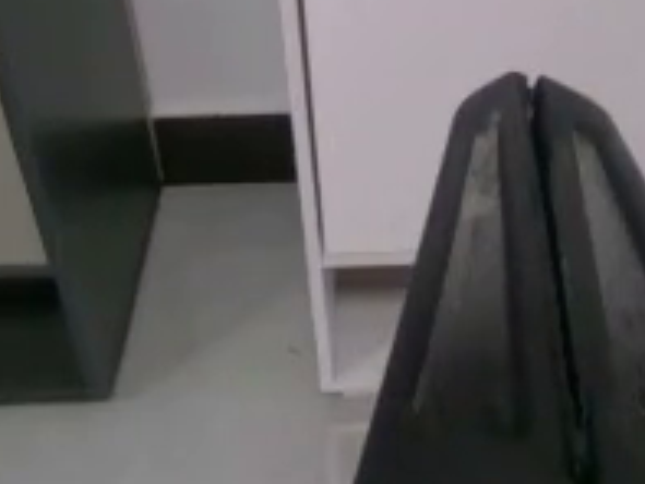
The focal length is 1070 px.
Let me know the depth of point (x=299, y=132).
Looking through the camera, point (x=299, y=132) is about 622 mm away.
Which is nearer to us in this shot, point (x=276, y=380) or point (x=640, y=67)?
Of point (x=276, y=380) and point (x=640, y=67), the shallower in depth is point (x=640, y=67).
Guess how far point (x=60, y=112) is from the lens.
The camera is separated from point (x=60, y=112) by 686 mm.
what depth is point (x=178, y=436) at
The z-distance from the camera to point (x=178, y=436) is 765 mm.
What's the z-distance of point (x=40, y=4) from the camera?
Seen from the camera, point (x=40, y=4) lies at a depth of 645 mm.
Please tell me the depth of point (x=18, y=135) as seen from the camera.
Relative to the camera, point (x=18, y=135) sits at a depth of 625 mm.
